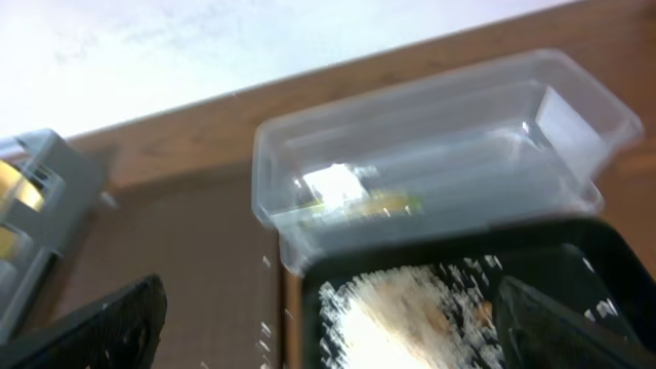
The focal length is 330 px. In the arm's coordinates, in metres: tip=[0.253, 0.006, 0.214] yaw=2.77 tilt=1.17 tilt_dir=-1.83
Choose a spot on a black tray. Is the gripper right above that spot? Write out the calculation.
Black tray: at (540, 250)
Going straight down, the gripper lands: below the picture
Error right in the picture: about 0.146 m
Error up in the picture: about 0.121 m
Picture right, in the arm's axes = (cos(yaw), sin(yaw)) = (cos(2.77), sin(2.77)) = (-0.932, 0.363)
Picture up, in the arm's axes = (-sin(yaw), cos(yaw)) = (-0.363, -0.932)
Move = error right * picture right + error up * picture up = 0.146 * (-0.932, 0.363) + 0.121 * (-0.363, -0.932) = (-0.180, -0.060) m
New position = tip + move = (0.253, 0.006) + (-0.180, -0.060) = (0.073, -0.054) m
Distance to move = sqrt((-0.180)^2 + (-0.060)^2) = 0.190 m
Lined up (within 0.02 m)? 0.190 >= 0.02, so no
